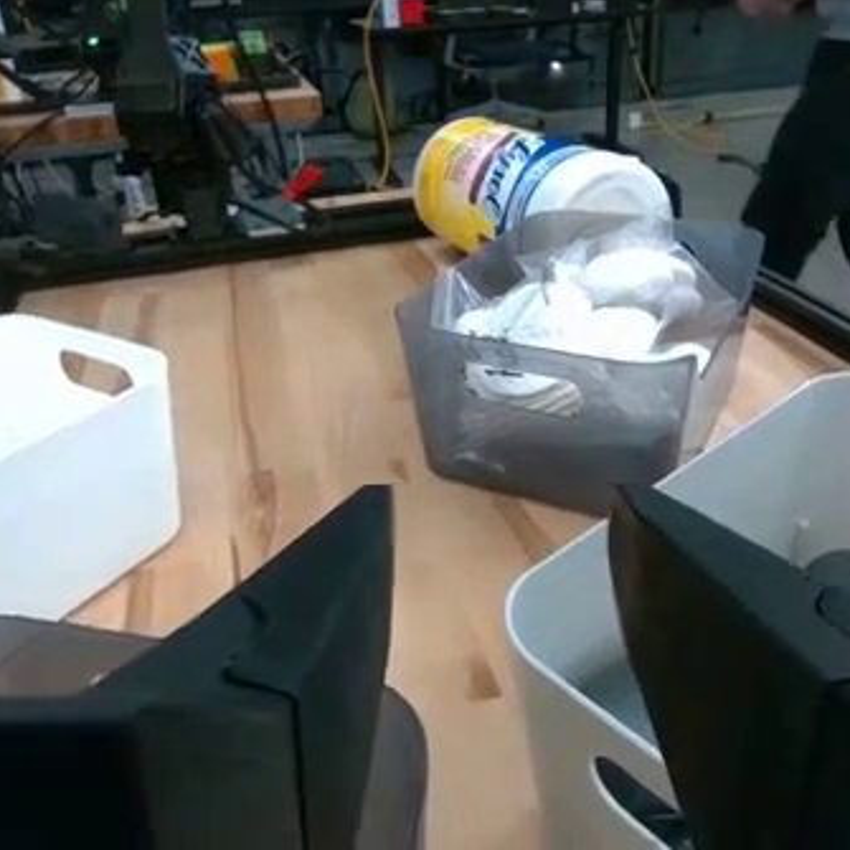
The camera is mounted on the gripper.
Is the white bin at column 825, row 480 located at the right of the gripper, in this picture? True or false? true
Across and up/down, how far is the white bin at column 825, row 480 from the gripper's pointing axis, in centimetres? 13.8 centimetres right; 8.9 centimetres down.
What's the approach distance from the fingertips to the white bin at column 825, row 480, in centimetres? Approx. 18.9 centimetres.
